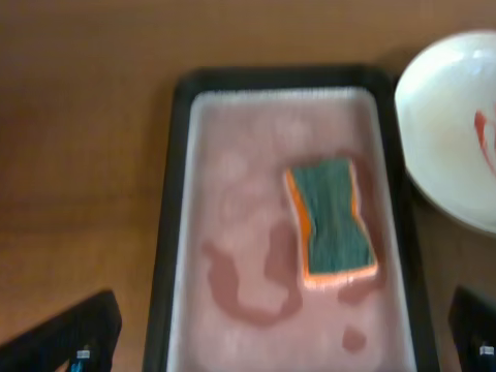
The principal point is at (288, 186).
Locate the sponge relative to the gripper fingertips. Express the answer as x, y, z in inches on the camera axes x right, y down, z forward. (1.4, -0.3, 6.6)
